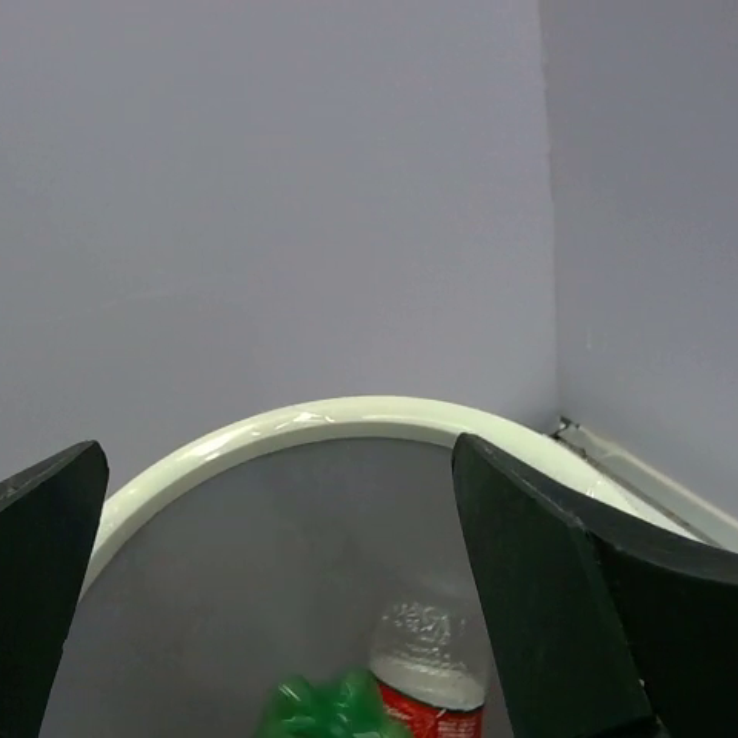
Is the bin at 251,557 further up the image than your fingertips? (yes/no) no
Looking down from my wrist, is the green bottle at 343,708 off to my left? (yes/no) no
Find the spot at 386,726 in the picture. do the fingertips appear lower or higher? higher
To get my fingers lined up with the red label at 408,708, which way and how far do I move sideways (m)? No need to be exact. right: 0.06 meters
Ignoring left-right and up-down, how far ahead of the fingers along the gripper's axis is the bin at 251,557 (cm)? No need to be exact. 6 centimeters
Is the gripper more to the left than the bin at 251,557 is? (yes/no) no
